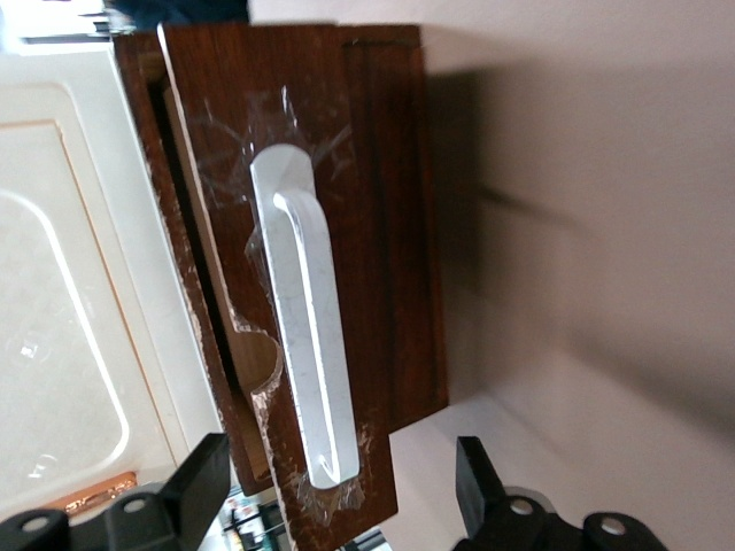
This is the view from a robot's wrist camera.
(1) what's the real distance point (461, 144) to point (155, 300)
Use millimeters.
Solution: It comes to 244mm.
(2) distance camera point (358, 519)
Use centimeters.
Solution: Its depth is about 30.9cm.
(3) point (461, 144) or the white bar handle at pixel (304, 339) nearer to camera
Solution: Should be the white bar handle at pixel (304, 339).
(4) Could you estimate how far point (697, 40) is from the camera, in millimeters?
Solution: Approximately 176mm.
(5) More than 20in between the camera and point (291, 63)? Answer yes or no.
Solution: no
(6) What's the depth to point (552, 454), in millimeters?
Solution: Somewhere near 329mm.
